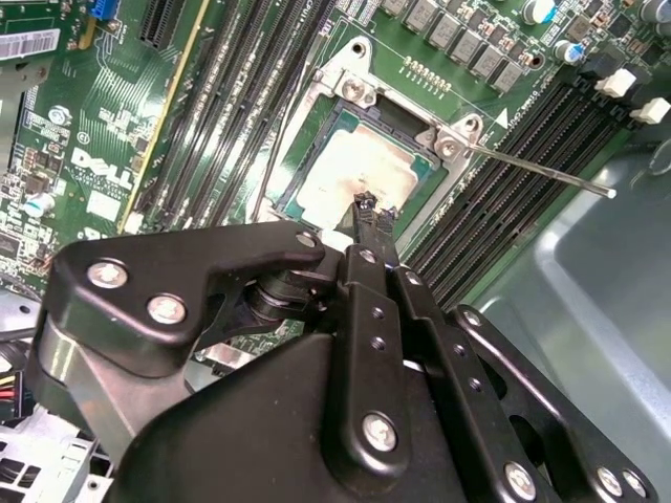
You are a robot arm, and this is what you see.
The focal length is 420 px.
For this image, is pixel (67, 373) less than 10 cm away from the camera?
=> yes
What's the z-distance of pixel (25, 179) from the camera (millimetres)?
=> 183 mm
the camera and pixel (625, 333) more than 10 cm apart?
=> yes
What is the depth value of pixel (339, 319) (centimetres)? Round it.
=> 10 cm
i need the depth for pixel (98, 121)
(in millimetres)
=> 170 mm
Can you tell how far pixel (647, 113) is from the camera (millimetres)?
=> 153 mm
